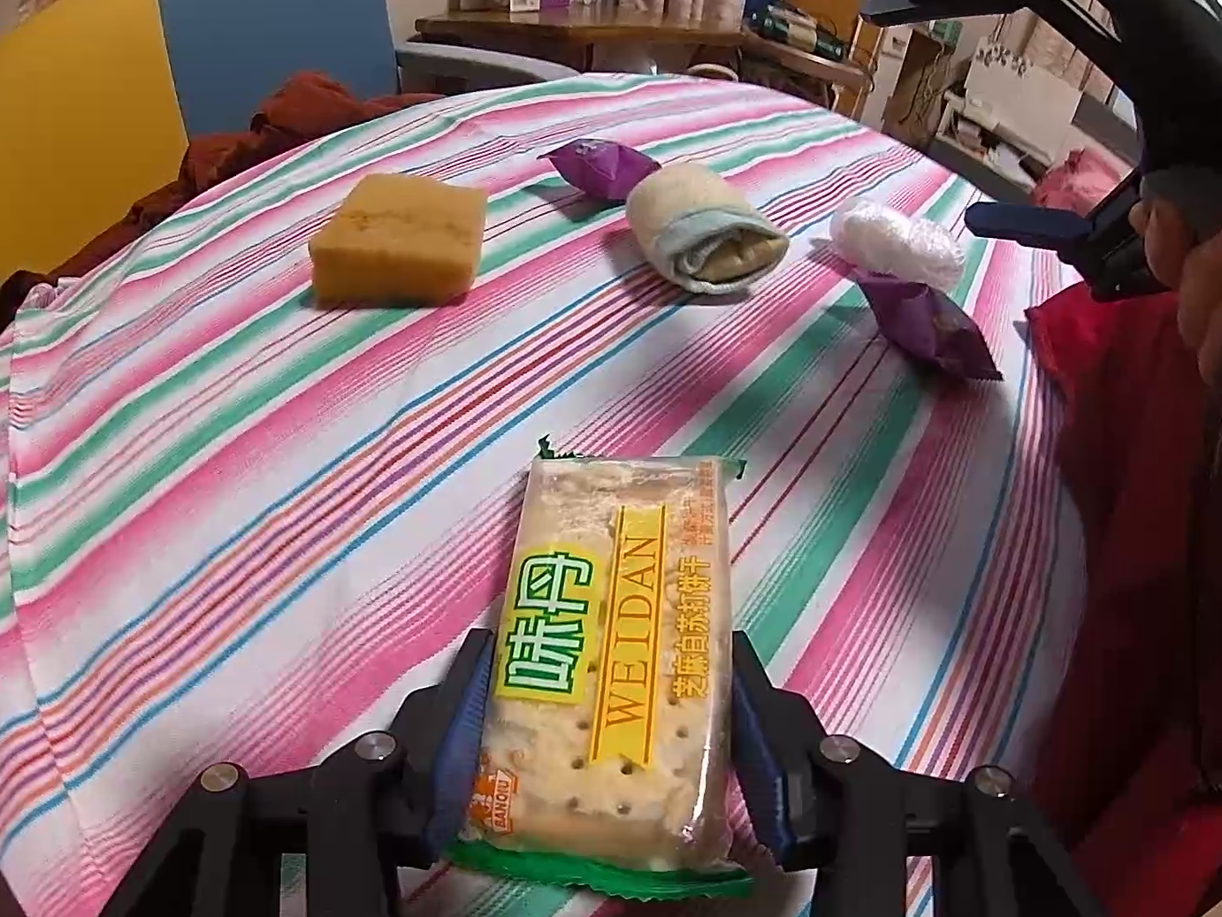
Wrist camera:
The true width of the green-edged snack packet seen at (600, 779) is 4.7 cm.
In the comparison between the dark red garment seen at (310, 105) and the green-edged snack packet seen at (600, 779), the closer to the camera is the green-edged snack packet.
